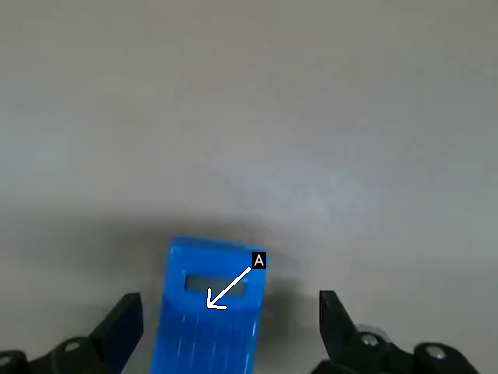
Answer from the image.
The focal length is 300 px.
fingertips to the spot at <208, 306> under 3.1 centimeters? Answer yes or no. Yes
